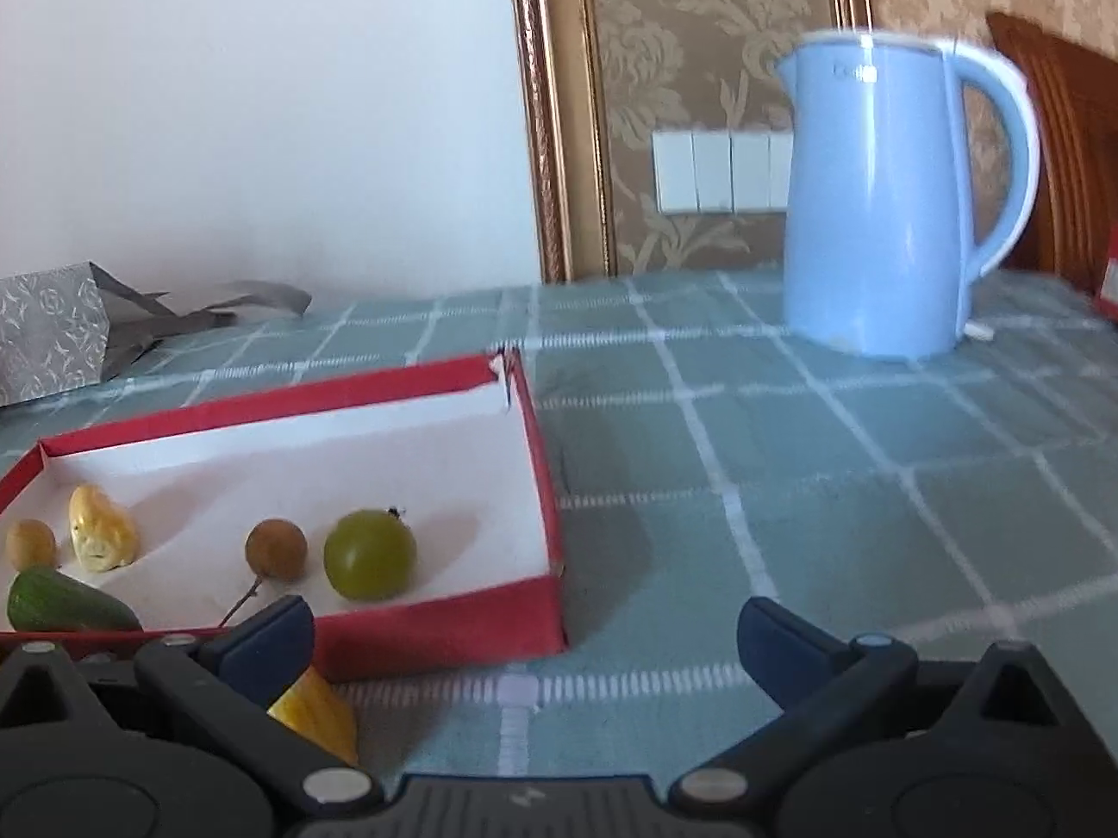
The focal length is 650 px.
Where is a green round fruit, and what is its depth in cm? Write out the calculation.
Position in the image: (370, 550)
Opposite edges: (323, 555), (415, 555)
Size in pixels = 415 - 323 = 92 px
Physical size ≈ 3.5 cm
Depth = focal length × physical size / size in pixels = 650 × 3.5 / 92 = 24.7 cm
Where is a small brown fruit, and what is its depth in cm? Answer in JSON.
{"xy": [274, 550], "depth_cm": 24.3}
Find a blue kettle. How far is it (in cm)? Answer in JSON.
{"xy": [882, 255], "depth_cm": 38.4}
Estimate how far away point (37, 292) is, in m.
0.479
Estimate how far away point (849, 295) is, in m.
0.407
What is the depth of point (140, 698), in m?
0.074
